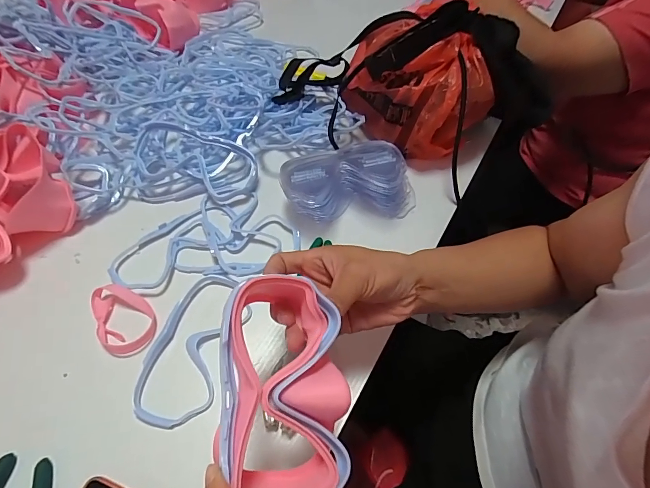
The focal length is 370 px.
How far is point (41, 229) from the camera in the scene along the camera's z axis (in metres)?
0.42

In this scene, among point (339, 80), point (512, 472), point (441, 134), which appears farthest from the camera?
point (339, 80)

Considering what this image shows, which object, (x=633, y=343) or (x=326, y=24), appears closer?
(x=633, y=343)

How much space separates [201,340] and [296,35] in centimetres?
79.9

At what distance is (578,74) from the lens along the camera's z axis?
608 millimetres

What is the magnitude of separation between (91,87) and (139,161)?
194 mm

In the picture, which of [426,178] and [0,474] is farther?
[426,178]

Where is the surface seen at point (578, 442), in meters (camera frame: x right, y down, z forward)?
(0.164, 0.129, 0.240)

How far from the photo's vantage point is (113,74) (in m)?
0.56

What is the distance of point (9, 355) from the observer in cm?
35.3

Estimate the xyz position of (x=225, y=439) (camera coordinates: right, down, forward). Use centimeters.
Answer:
(-5.7, 11.1, 21.2)

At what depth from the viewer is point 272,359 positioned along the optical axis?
35.5 centimetres

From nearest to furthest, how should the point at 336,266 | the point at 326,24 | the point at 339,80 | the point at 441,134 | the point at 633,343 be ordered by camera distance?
the point at 633,343, the point at 336,266, the point at 441,134, the point at 339,80, the point at 326,24

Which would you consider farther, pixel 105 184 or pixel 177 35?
pixel 177 35

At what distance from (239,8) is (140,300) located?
2.174ft

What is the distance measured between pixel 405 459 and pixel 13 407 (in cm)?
50.0

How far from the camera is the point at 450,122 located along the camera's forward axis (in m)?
0.47

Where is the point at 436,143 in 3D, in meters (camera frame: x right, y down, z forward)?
(0.147, -0.132, 0.487)

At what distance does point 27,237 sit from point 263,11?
0.63m

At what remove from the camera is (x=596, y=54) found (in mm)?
585

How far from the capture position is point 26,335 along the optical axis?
36.3cm

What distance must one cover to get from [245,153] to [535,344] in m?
0.41

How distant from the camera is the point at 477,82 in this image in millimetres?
443
